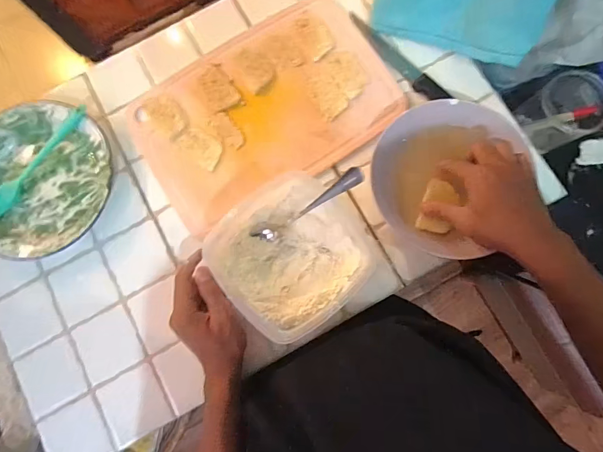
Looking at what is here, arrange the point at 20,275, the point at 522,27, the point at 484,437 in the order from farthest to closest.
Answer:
the point at 20,275, the point at 522,27, the point at 484,437

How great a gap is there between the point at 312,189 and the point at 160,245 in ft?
0.716

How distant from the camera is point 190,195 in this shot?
0.502 m

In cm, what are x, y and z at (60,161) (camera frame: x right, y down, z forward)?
(-33.8, -9.1, 51.7)

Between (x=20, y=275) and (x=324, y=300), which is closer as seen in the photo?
(x=324, y=300)

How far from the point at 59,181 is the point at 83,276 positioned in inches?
5.64

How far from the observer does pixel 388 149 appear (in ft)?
1.495

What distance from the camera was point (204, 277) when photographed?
425mm

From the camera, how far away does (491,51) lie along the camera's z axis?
19.07 inches

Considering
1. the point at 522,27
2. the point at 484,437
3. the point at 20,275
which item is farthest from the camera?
the point at 20,275

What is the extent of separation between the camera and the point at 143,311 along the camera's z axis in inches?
19.38

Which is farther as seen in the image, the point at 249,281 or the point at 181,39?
the point at 181,39

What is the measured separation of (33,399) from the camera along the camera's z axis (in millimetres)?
478

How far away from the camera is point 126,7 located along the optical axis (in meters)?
1.407

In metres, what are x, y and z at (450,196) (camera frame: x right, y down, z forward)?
(0.187, -0.037, 0.460)

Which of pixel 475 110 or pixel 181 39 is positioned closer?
pixel 475 110

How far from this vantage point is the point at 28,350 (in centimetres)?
48.9

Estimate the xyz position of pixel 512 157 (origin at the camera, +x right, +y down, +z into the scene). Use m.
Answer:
(0.237, -0.078, 0.411)

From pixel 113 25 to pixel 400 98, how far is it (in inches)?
55.06

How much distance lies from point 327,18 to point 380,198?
0.276 m

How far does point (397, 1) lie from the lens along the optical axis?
475 mm

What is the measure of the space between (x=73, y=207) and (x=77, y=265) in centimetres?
8.1

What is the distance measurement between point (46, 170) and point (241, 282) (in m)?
0.323
